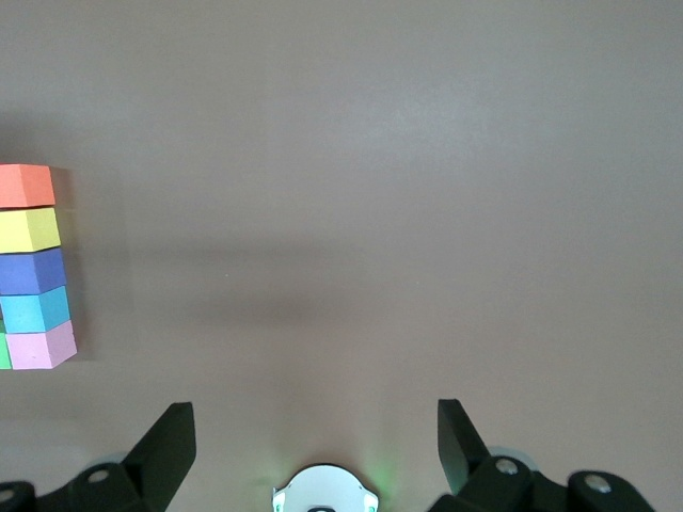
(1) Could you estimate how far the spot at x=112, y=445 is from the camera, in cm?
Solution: 73.6
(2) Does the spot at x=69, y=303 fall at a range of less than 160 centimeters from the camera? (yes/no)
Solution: yes
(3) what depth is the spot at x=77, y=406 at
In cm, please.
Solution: 72.1
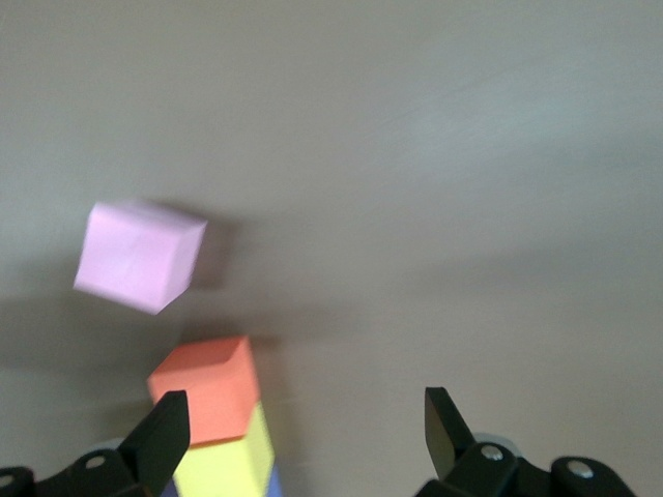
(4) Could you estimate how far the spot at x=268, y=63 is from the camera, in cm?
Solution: 31.6
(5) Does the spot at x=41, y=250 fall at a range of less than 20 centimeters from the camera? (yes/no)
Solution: no
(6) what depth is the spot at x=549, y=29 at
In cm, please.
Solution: 31.3
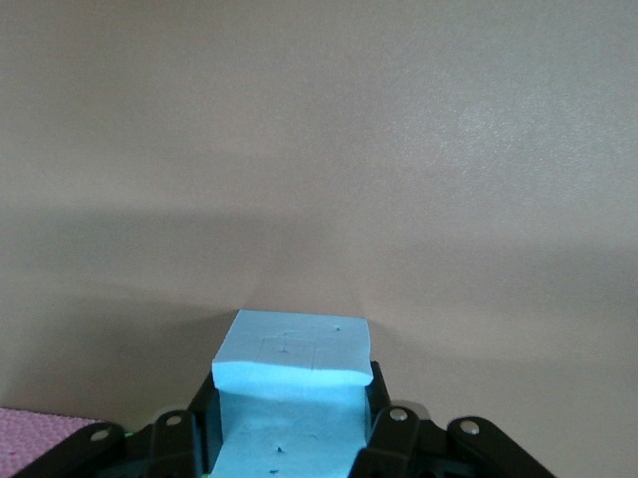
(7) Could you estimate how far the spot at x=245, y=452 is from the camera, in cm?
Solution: 13.2
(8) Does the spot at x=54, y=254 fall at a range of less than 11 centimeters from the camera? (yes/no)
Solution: no
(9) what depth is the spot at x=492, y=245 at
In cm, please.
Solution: 18.2
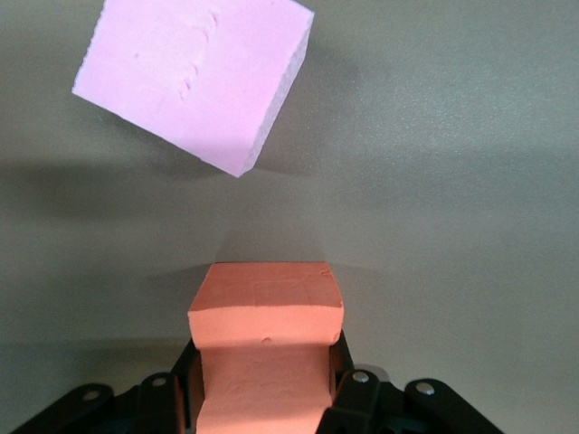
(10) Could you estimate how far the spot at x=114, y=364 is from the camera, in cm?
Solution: 20.0
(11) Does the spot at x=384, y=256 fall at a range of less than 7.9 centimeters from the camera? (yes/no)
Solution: no
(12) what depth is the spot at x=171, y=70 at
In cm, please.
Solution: 11.5
